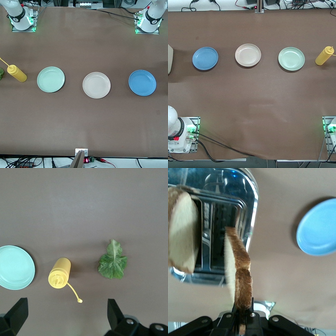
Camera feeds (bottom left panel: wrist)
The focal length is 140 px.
Query: Say the depth of the lettuce near (113, 262).
Result: The camera is 22.0 in from the lettuce near (113, 262).
Query: What's the sideways correction so the jaws line up with the lettuce near (113, 262)?
Result: Roughly 6.3 in to the right for the lettuce near (113, 262).
